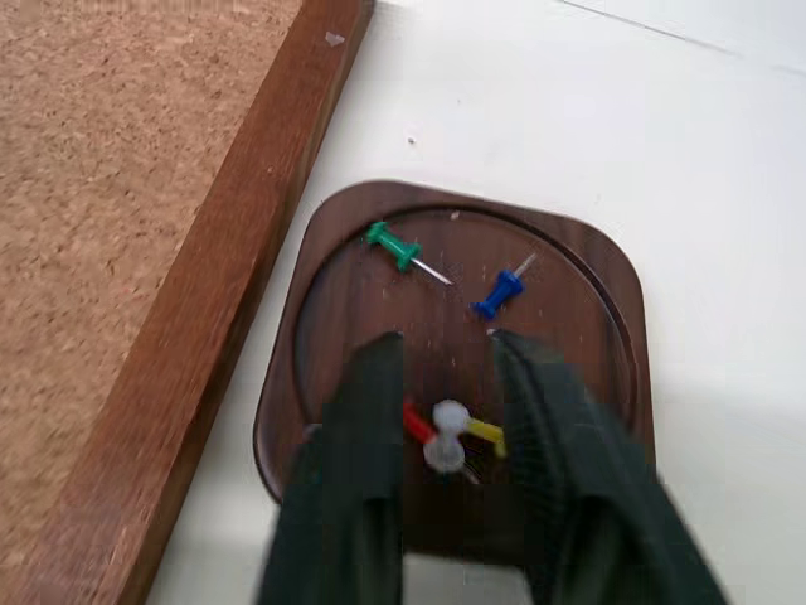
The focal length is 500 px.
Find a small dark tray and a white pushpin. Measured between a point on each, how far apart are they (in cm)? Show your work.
Small dark tray: pixel (581, 303), depth ≈ 13.1 cm
White pushpin: pixel (443, 453), depth ≈ 10.8 cm
Gap across the image ≈ 5.0 cm
Depth gap = 13.1 − 10.8 = 2.3 cm
Distance = √(gap across the image² + depth gap²) = √(5.0² + 2.3²) = 5.5 cm
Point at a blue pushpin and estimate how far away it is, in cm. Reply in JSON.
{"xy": [508, 284], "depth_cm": 12.7}
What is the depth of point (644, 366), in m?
0.126
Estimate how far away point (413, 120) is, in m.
0.161
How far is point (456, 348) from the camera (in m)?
0.121
